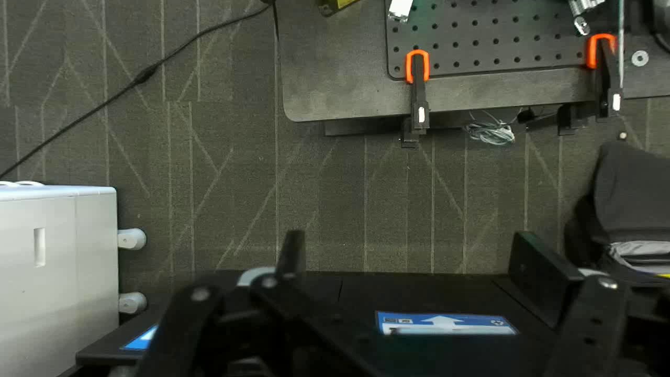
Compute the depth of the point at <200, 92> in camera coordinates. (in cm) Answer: 135.5 cm.
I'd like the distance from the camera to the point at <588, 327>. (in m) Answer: 0.089 m.
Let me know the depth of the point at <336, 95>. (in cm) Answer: 51.9 cm.
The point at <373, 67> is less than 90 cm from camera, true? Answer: Yep.
